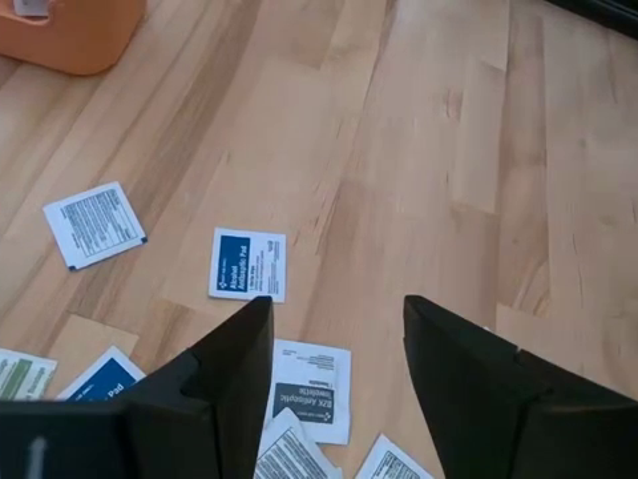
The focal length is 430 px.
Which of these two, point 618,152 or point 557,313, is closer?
point 557,313

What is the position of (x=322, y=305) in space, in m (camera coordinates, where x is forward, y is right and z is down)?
(0.289, 0.002, 0.044)

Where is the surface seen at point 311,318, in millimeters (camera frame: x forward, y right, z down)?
(283, -5, 52)

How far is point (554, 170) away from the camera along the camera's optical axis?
0.411 meters

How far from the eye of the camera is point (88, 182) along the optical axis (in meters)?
0.282

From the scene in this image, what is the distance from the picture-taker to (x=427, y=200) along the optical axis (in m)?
0.353

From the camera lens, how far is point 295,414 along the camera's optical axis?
0.828 ft

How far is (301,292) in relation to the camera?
289mm

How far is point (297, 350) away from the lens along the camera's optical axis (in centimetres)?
27.0

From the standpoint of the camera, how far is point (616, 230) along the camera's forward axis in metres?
0.398

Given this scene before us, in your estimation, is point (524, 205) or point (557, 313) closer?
point (557, 313)

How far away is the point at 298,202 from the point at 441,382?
24.5cm

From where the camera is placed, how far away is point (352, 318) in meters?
0.291

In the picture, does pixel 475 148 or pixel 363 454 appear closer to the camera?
pixel 363 454

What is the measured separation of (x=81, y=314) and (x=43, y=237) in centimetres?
5.7

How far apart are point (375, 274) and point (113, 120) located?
221 millimetres

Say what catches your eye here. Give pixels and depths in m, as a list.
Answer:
- blue-and-white packet [249, 264]: 0.288 m

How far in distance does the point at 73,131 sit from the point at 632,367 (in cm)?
45.0
